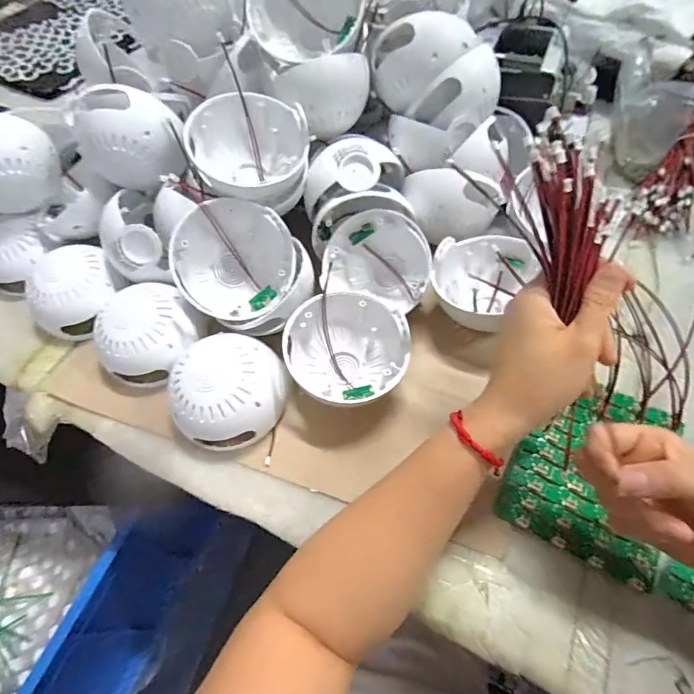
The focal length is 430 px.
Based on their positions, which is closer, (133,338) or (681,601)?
(681,601)

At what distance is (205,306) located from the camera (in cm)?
43.6

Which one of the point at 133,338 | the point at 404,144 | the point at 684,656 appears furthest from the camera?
the point at 404,144

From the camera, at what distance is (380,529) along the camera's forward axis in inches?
12.82

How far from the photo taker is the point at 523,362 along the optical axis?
0.280 meters

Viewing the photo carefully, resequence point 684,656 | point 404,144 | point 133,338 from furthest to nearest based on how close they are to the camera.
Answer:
point 404,144, point 133,338, point 684,656

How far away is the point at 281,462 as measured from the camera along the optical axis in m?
0.408

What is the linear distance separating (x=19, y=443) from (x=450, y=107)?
58.2 cm

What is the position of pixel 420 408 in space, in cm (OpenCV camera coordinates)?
(7.3, 6.1, 43.0)

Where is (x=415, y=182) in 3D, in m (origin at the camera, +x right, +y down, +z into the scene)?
(0.076, -0.182, 0.477)

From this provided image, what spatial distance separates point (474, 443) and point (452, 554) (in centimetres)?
13.2

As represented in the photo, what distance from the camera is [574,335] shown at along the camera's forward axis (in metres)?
0.272

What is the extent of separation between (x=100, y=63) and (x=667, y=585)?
2.267 feet

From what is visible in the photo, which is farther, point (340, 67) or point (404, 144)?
point (404, 144)

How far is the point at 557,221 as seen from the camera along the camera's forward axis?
0.266 meters

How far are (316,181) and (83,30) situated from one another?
0.868 ft

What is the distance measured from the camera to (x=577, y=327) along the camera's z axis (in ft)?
0.901

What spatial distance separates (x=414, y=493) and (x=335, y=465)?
10.6 centimetres

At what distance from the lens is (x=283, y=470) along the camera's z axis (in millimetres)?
405

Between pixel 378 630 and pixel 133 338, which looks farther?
pixel 133 338

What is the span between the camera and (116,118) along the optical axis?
1.379 ft

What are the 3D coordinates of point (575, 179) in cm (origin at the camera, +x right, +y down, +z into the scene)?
(13.3, -9.7, 25.1)

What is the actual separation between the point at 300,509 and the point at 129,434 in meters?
0.196
